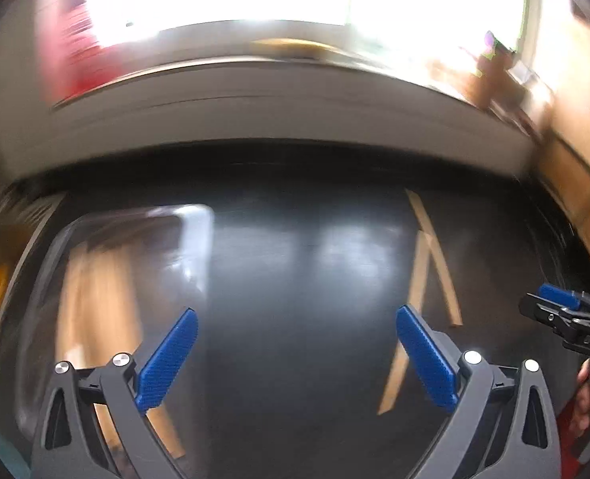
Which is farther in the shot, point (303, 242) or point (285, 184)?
point (285, 184)

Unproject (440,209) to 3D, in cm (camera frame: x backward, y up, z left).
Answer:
(-35.6, 5.1, -24.2)

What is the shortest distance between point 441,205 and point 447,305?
19.9cm

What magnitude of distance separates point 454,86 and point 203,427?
656 millimetres

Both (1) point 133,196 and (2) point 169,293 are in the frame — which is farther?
(1) point 133,196

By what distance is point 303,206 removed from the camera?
1.070ft

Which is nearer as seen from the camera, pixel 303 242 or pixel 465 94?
pixel 303 242

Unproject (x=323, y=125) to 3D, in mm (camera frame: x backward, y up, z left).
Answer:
(-363, 183, -46)

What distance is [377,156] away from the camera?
0.40 metres

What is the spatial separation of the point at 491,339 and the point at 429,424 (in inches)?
5.34

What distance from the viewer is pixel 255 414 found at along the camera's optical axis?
15.9cm

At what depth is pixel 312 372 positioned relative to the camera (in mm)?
188

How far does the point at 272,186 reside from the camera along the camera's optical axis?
350mm

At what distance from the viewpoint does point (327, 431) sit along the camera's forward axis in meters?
0.15

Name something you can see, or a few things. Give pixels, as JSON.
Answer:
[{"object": "clear tray", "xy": [196, 248]}]

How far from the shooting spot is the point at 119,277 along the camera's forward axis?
218 mm

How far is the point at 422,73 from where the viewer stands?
0.32 metres

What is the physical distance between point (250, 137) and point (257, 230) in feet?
0.58
